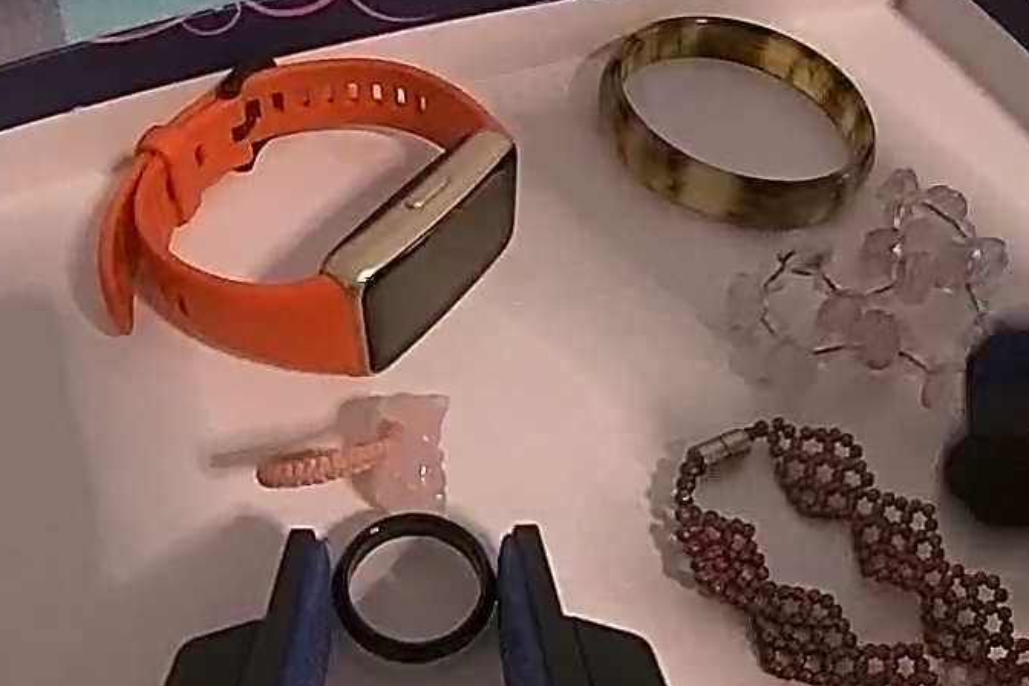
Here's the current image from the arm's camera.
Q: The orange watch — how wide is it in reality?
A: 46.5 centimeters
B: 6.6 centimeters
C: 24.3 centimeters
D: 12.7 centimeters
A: B
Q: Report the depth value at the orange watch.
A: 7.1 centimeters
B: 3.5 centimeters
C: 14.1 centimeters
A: C
